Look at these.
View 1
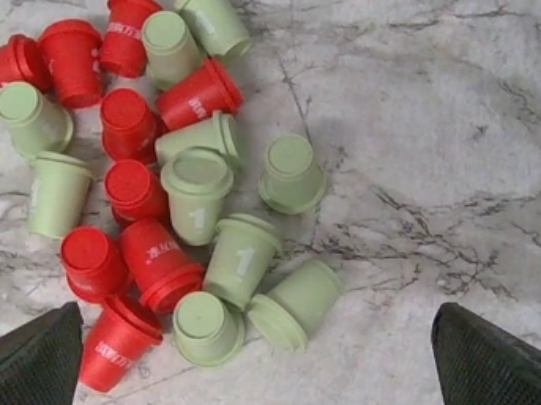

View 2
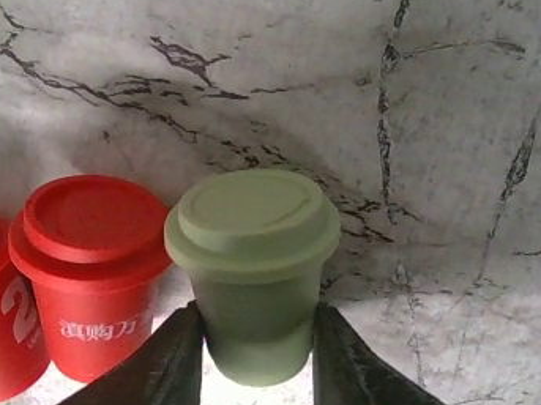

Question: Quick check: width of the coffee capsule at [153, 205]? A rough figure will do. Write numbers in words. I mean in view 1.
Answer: one inch

